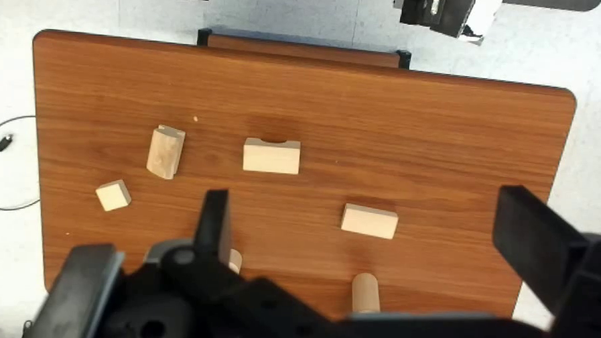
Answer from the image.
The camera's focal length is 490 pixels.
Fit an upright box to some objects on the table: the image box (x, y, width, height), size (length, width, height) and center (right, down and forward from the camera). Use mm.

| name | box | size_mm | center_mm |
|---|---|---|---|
| wooden block | [147, 125, 39, 55] | [54, 35, 29] | [-151, -22, 553] |
| wooden block | [243, 137, 58, 37] | [61, 35, 23] | [-32, -17, 552] |
| wooden block | [341, 203, 57, 36] | [61, 31, 16] | [80, 58, 578] |

